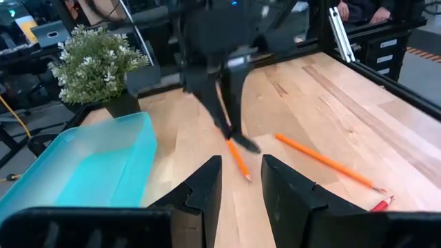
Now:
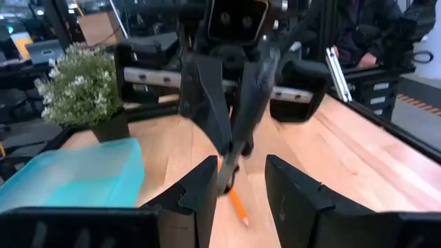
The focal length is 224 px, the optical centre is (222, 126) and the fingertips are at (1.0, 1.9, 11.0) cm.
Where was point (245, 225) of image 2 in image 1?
[248, 180]
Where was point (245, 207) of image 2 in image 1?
[247, 165]
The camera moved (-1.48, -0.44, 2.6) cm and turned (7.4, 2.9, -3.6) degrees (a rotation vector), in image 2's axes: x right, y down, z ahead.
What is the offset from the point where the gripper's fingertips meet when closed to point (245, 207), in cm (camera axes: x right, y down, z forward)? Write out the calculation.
Same point in image 1: (247, 165)
Lens distortion: small
Without the rotation = (247, 165) rotated by (-7.4, -2.9, 3.6) degrees = (233, 197)
Shift in x = 233 - 245 = -12 px
Pixels from centre = 233 - 222 = 11 px
Depth = (focal length * move right - pixels from centre * move ahead) / shift = (224 * (-1.48) - 11 * 2.6) / (-12) = (-331.52 - 28.6) / (-12) = -360.12 / (-12) = 30.0 cm
Right of the camera = (x - centre x) * depth / focal length = (245 - 222) * 30.0 / 224 = 3.1 cm
Down from the camera = (y - centre y) * depth / focal length = (207 - 126) * 30.0 / 224 = 10.8 cm
Offset = (right, down, depth) - fingertips = (3.1, 10.8, 30.0) - (1.0, 1.9, 11.0) = (2.1, 8.9, 19.0) cm
Between the fingers? no
